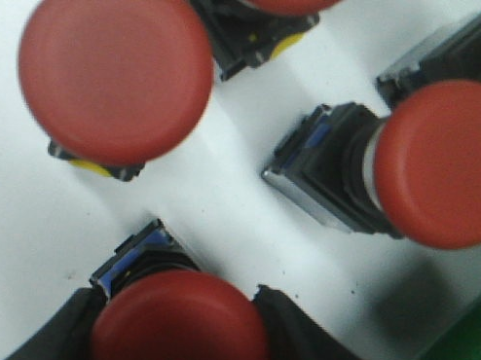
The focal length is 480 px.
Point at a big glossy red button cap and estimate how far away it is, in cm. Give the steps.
Location: (115, 72)
Opposite edges: (20, 83), (211, 83)
Apparent size = 211 - 20 = 191 px
Physical size ≈ 3.8 cm
Distance = focal length × physical size / apparent size = 480 × 3.8 / 191 = 9.5 cm
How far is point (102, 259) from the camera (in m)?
0.171
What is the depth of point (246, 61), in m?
0.137
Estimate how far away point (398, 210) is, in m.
0.106
